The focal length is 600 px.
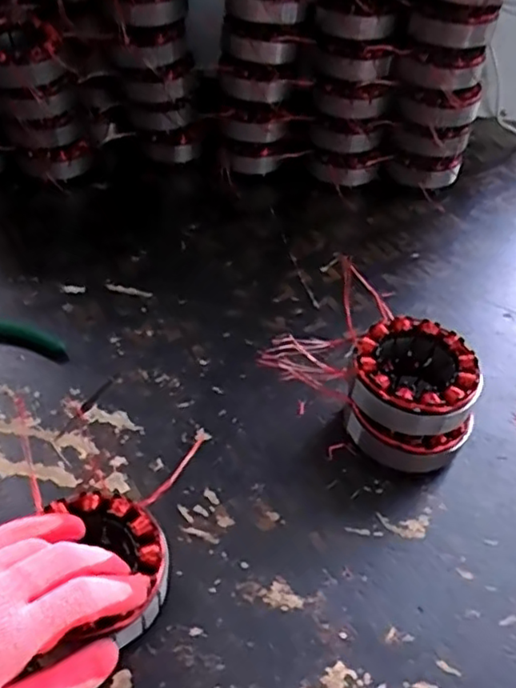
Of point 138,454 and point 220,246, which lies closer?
point 138,454

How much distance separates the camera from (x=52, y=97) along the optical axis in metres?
0.583

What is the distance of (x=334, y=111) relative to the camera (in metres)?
0.644

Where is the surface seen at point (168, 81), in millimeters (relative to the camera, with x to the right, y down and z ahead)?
(-94, -274, 624)

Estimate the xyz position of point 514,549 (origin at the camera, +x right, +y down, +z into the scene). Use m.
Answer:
(0.169, 0.136, 0.407)

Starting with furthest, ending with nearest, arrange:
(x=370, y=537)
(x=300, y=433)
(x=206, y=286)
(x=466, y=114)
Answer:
(x=466, y=114) > (x=206, y=286) > (x=300, y=433) > (x=370, y=537)

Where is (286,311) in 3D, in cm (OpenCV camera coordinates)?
(2.5, -3.0, 55.3)

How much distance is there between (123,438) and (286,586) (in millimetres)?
156

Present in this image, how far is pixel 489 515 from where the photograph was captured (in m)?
0.422

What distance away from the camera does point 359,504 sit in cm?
42.1

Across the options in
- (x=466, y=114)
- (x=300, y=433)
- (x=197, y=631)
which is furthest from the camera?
(x=466, y=114)

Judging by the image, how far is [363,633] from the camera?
1.185ft

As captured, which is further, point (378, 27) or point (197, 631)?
point (378, 27)

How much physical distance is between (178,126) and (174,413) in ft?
1.210

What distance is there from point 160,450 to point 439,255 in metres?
0.359

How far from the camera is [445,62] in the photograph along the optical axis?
1.952 ft

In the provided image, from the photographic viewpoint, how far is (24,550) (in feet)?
0.983

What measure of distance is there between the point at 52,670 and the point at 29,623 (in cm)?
3.9

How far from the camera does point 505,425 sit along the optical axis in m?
0.475

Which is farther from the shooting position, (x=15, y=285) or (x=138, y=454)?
(x=15, y=285)

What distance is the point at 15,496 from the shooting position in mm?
402

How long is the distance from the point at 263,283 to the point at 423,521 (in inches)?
10.39

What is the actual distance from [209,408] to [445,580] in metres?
0.201
